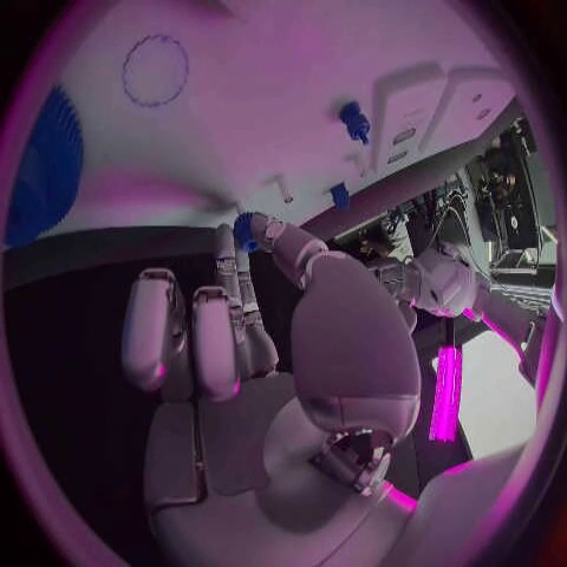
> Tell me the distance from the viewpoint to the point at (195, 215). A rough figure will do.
roughly 12 cm
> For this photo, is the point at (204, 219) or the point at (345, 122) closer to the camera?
the point at (345, 122)
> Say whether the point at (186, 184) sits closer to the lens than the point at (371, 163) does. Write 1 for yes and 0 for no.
1
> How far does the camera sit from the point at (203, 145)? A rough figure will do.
roughly 7 cm
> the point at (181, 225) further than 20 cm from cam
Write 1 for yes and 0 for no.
0
